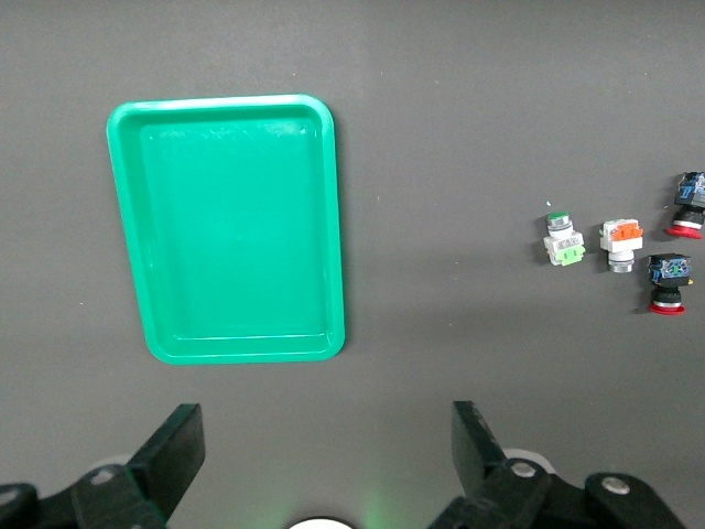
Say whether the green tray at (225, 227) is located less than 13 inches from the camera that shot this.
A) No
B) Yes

A

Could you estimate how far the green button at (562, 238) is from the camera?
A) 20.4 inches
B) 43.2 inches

A

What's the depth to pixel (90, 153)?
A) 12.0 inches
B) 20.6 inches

B

